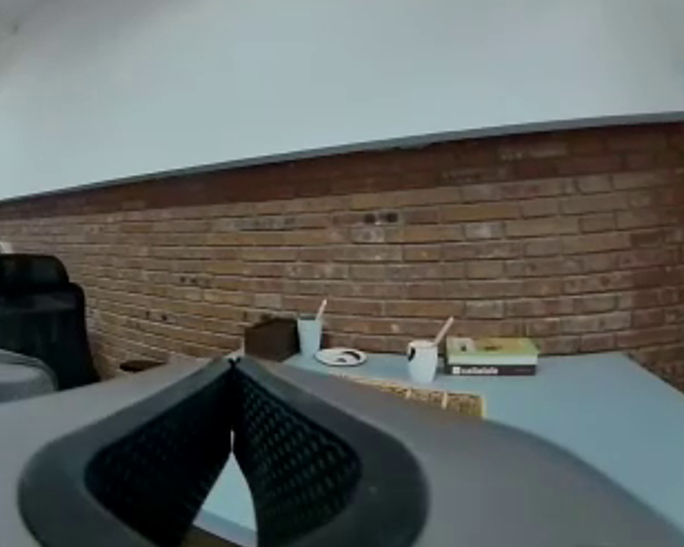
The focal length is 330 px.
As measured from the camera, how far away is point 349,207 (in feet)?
3.754

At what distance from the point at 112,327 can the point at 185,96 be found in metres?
1.217

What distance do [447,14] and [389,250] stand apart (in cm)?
76.9

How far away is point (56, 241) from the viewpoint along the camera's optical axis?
158.4cm

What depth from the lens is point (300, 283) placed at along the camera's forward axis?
1206 mm

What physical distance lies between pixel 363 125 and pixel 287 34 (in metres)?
0.464

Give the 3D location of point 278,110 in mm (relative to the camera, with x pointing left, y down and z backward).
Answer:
(195, -548, -1033)

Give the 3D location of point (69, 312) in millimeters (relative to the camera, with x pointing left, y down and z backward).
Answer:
(1133, 224, -1152)

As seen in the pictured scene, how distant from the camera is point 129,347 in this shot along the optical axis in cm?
144.5

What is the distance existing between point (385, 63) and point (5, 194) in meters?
2.611

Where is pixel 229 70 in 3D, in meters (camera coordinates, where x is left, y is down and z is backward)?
(0.393, -0.763, -1.063)

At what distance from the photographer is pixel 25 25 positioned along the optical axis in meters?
1.497

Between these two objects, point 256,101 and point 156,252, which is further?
point 156,252

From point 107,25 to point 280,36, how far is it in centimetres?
120.4

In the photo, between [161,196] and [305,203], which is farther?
[161,196]

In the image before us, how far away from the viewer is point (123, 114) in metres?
1.219

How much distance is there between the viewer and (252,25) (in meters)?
1.026

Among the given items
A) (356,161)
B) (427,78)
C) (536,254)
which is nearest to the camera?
(427,78)

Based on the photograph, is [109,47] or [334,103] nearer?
[334,103]

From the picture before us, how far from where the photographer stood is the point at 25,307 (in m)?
0.976

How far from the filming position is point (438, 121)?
0.925 metres

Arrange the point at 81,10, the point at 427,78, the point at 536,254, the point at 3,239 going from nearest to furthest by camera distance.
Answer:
the point at 427,78, the point at 536,254, the point at 81,10, the point at 3,239

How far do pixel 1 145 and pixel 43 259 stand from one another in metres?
1.685
